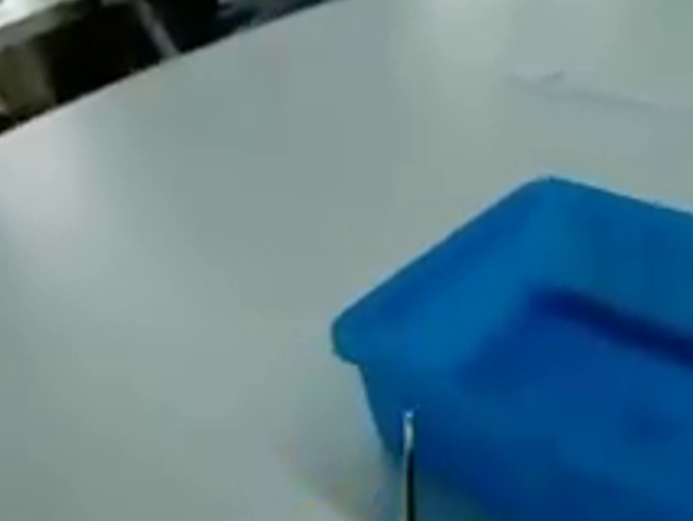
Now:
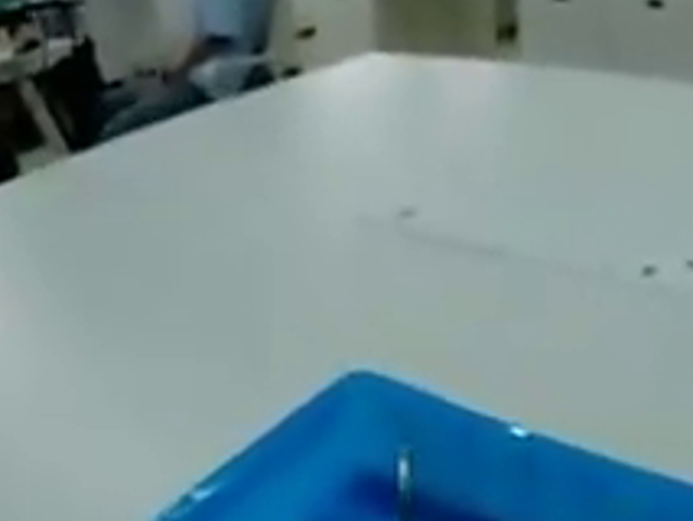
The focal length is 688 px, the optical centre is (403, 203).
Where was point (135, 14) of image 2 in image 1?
out of view
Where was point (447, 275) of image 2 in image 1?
[601, 125]
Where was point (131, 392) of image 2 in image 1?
[286, 234]
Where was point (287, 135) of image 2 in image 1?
[422, 17]
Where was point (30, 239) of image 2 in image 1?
[166, 116]
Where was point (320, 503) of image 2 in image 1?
[507, 310]
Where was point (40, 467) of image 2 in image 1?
[190, 307]
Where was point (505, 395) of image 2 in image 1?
hidden
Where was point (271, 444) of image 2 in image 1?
[456, 243]
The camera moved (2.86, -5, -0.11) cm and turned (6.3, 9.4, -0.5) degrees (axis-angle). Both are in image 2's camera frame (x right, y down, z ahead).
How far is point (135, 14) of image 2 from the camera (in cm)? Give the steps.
Same point in image 1: out of view, so can't triangulate
Depth: about 413.5 cm
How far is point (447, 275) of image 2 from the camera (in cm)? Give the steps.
Same point in image 1: (601, 125)
Lens distortion: too large to triangulate
Depth: about 46.7 cm
